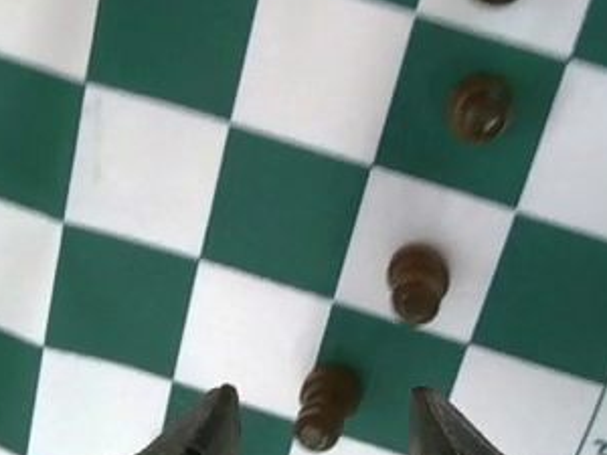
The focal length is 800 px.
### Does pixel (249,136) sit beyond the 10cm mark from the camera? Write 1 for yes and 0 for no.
1

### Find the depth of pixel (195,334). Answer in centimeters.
about 21.6cm

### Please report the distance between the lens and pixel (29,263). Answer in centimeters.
about 21.9cm

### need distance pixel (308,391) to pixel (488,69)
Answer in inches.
about 3.6in

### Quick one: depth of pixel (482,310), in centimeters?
about 20.0cm

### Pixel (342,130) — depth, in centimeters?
about 19.7cm

